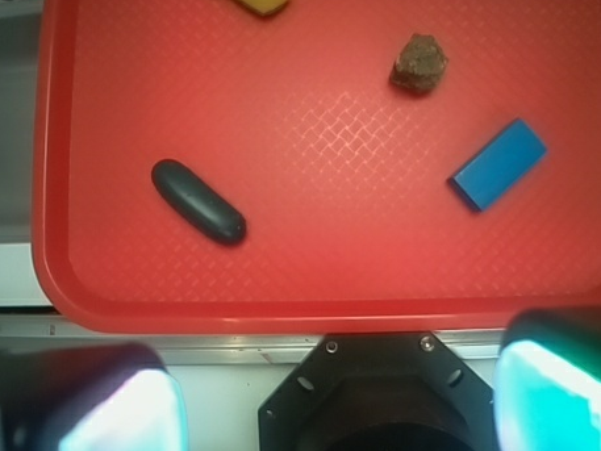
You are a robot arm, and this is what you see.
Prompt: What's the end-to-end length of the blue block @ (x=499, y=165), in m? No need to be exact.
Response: close to 0.06 metres

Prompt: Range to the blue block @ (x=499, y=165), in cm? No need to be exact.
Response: It's about 27 centimetres away.

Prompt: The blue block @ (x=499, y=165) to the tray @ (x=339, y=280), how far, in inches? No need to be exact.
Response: 5 inches or so.

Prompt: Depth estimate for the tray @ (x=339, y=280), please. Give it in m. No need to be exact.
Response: Somewhere near 0.28 metres.

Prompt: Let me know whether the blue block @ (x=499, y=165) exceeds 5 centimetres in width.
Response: no

